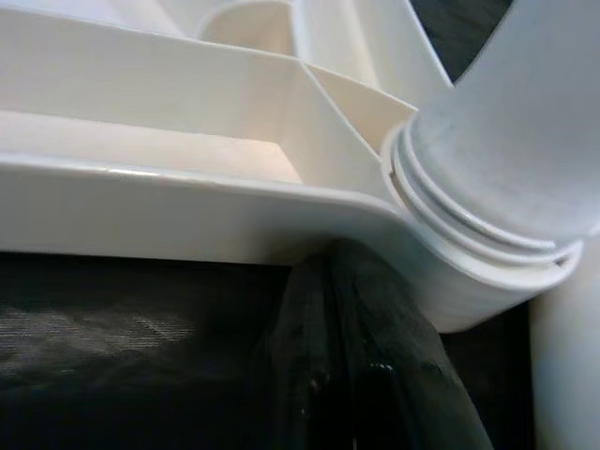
The distance from the camera to the surface at (511, 212) is 7.5 cm.
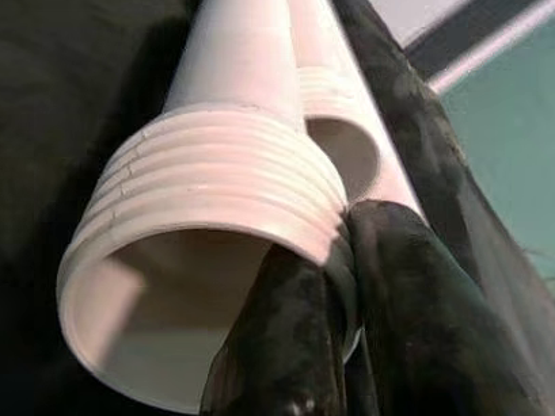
The distance from the camera to the surface at (281, 217) is 7.7 cm.
